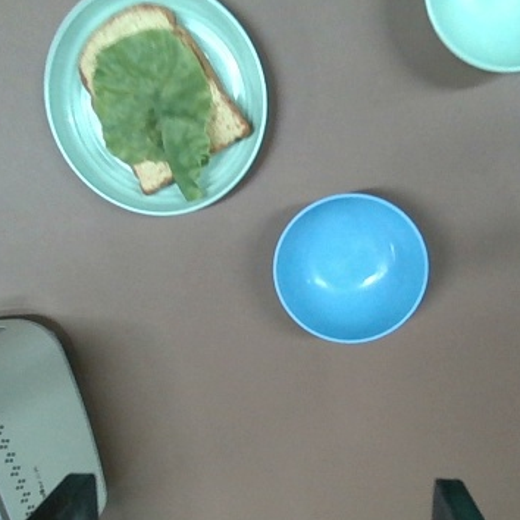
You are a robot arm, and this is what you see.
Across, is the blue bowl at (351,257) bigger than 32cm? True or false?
False.
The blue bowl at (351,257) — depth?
It's 543mm away.
